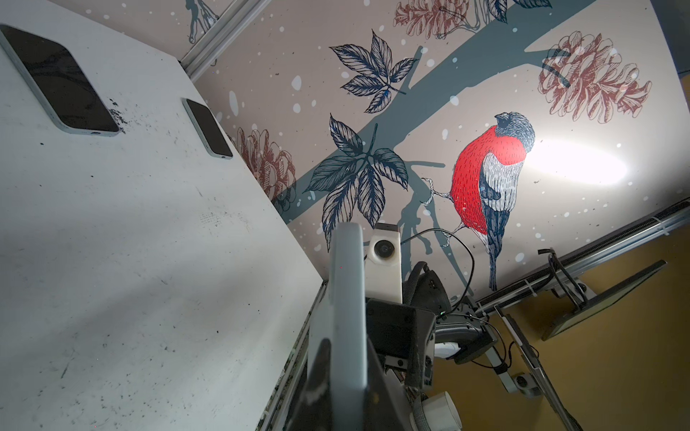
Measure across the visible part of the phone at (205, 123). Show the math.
Physical size: about 15.4 cm
Endpoints: (194, 101), (224, 158)
Apparent size = sqrt((224 - 194)^2 + (158 - 101)^2) = 64 px
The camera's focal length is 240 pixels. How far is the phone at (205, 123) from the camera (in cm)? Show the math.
Distance from the camera = focal length * physical size / apparent size = 240 * 15.4 / 64 = 57.8 cm
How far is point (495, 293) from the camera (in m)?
0.704
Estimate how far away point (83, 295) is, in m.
0.255
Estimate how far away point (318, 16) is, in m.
0.626
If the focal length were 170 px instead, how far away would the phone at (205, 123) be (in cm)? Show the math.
Distance from the camera = focal length * physical size / apparent size = 170 * 15.4 / 64 = 40.9 cm
